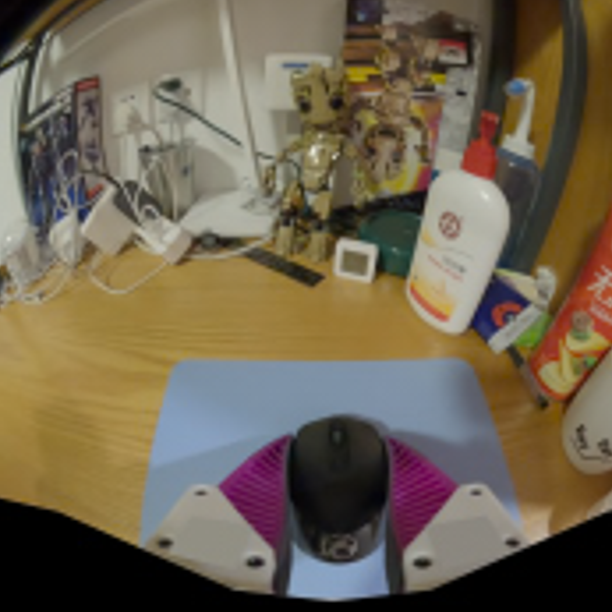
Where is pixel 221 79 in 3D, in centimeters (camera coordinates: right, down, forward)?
(-13.9, -34.9, 36.5)

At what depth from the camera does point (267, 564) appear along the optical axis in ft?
0.198

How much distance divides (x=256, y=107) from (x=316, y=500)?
1.605 feet

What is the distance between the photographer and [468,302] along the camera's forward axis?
247 millimetres

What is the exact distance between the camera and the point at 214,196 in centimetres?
47.5

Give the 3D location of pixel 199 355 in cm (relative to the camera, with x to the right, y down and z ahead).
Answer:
(-9.4, 4.2, 26.0)

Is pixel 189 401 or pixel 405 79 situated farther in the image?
pixel 405 79

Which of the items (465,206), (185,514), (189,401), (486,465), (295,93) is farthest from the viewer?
(295,93)

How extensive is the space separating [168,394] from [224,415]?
0.179ft

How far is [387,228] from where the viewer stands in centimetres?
37.5

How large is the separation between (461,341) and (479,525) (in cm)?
22.8

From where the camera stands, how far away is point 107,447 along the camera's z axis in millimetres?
188

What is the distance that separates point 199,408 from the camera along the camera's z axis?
0.221m

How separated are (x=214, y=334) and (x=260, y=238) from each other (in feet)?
0.539

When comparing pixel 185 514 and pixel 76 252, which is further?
pixel 76 252

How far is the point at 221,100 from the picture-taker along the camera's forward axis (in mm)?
389

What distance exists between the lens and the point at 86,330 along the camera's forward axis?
0.926 feet

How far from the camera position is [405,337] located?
0.275 m

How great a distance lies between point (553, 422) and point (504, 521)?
20.7 cm

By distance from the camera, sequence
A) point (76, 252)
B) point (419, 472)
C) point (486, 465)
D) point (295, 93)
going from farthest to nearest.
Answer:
point (76, 252), point (295, 93), point (486, 465), point (419, 472)

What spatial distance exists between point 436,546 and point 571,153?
1.293 ft

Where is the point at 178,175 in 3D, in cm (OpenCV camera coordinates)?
(-18.9, -19.2, 39.7)

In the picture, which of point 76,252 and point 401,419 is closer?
point 401,419
